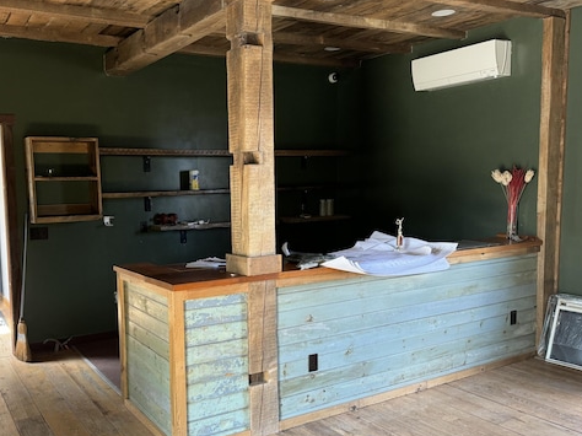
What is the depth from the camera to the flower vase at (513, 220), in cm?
447.7
